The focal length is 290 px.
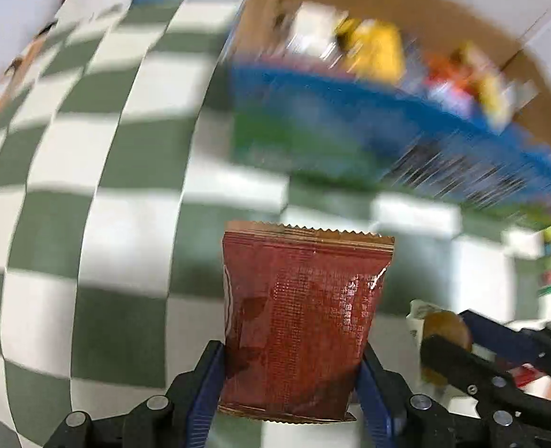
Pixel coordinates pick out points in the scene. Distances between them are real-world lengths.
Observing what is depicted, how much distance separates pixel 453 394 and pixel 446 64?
408mm

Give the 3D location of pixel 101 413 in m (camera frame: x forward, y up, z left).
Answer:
(0.169, -0.146, 0.147)

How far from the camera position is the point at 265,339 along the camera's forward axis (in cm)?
10.9

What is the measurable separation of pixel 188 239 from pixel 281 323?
0.140m

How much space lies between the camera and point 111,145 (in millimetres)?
246

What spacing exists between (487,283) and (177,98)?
1.285 ft

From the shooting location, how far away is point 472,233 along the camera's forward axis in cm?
27.5

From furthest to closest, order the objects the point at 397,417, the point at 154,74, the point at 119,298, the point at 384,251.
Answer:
the point at 154,74, the point at 119,298, the point at 384,251, the point at 397,417

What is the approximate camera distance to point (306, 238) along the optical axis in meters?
0.109

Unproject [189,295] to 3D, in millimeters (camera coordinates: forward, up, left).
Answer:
(213, -54, 67)

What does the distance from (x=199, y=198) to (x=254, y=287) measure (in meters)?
0.146

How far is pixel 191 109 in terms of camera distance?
0.881 feet

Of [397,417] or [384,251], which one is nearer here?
[397,417]

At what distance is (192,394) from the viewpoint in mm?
81

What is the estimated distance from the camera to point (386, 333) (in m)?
0.234

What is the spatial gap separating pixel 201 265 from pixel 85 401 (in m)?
0.156

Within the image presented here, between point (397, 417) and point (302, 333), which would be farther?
point (302, 333)

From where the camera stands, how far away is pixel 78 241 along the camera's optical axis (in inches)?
8.27

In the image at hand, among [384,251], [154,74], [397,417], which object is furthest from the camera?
[154,74]

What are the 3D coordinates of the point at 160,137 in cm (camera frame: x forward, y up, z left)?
(25.5, 8.5, 10.8)

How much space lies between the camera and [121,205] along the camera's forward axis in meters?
0.227

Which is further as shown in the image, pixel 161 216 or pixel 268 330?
pixel 161 216

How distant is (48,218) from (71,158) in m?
0.065
